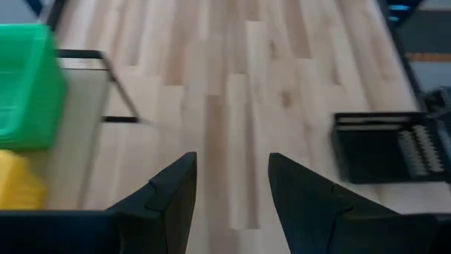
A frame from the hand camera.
How far away from the fingertips is the green basket near (21, 128)?
Options: 11.6 centimetres | 7.4 centimetres | 18.2 centimetres
-> 18.2 centimetres
Should the hand be moved left or right to match up with the yellow basket near (23, 187)?
Options: right | left
-> left
Please tell me if, in the camera image, the end effector must shift up or down to be aimed at the yellow basket near (23, 187).
Options: down | up
-> down
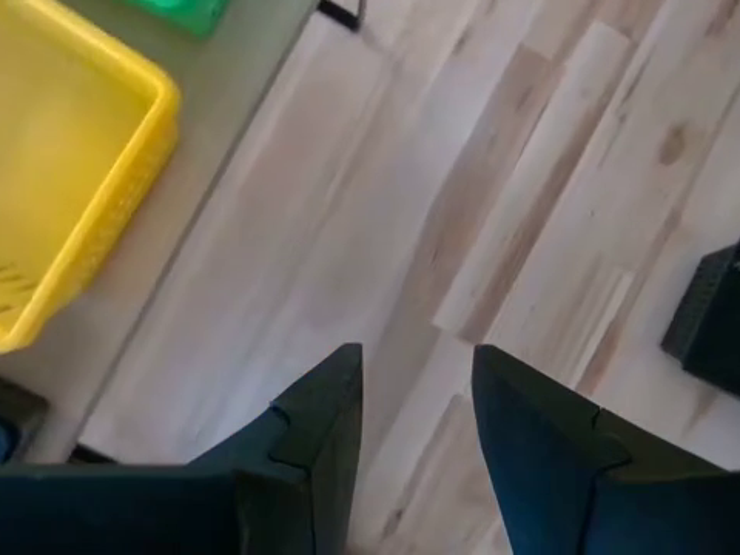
How far away from the fingertips is the yellow basket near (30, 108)?
Options: 61.0 centimetres | 37.8 centimetres | 14.5 centimetres | 23.4 centimetres
-> 23.4 centimetres
